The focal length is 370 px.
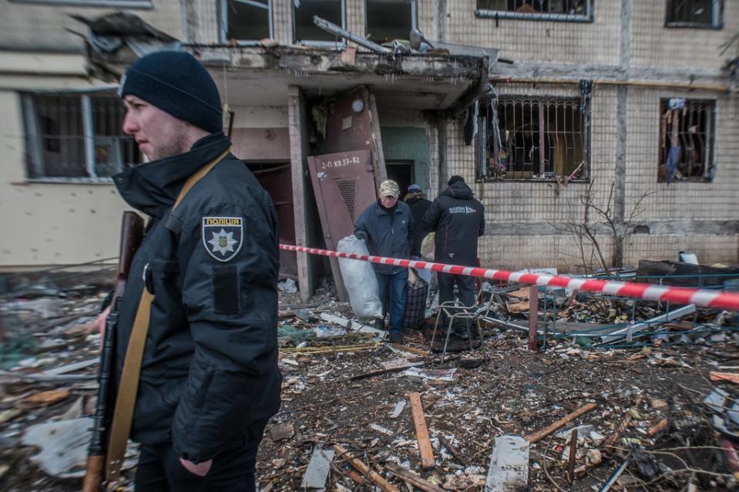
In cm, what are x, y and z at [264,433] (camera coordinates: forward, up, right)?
(264, -135, -76)

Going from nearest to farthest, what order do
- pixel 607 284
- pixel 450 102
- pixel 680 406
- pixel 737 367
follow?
pixel 607 284, pixel 680 406, pixel 737 367, pixel 450 102

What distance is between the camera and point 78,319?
454cm

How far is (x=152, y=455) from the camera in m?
1.19

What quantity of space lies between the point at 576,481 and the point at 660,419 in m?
1.06

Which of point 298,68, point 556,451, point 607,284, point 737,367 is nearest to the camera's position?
point 607,284

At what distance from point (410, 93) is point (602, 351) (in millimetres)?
4811

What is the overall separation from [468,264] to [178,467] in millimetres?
3817

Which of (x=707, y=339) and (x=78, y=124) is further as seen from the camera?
(x=78, y=124)

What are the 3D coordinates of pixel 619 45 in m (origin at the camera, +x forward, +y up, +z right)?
(7.32, 4.00, 5.00)

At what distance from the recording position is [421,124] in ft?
23.7

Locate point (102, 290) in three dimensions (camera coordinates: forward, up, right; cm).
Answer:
(535, -65, -391)

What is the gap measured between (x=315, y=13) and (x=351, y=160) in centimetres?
323

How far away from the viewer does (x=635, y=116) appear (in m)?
7.40

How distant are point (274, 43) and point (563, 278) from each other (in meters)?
4.75

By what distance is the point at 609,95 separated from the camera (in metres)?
7.34

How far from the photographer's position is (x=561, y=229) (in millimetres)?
7422

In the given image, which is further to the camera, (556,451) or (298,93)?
(298,93)

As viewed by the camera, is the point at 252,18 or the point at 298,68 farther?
the point at 252,18

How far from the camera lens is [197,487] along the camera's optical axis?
3.52 feet

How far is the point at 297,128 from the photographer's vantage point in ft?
19.8

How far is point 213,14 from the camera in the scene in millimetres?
6430

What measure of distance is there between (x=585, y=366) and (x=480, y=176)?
4.44 meters
